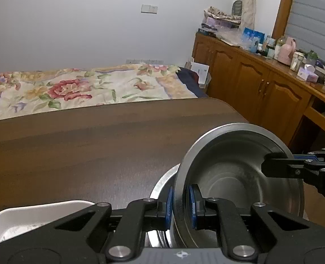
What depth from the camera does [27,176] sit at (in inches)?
9.88

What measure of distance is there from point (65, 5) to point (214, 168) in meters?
2.114

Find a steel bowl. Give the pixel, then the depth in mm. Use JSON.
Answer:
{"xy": [237, 174], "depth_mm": 192}

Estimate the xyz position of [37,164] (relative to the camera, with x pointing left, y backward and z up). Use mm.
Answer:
(191, -274, -46)

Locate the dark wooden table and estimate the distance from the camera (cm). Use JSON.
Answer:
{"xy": [68, 143], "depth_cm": 32.4}

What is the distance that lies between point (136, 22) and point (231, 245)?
2247mm

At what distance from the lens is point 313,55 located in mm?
1240

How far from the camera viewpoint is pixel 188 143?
0.367m

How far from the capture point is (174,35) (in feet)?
7.110

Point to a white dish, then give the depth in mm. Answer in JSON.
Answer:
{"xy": [26, 216], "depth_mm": 175}

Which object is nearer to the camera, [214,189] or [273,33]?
[214,189]

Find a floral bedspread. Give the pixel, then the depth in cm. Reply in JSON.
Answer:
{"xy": [82, 87], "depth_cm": 113.8}

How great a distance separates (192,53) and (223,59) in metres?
0.595

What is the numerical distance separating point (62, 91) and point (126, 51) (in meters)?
1.235

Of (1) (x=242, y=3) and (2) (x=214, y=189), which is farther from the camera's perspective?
(1) (x=242, y=3)

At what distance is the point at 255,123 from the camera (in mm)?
1566

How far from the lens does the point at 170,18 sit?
2036 mm

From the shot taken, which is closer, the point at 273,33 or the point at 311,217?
the point at 311,217

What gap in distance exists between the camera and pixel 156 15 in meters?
1.973

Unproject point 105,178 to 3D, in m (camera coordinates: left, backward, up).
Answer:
(0.079, -0.275, -0.063)

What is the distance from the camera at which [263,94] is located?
1442 millimetres
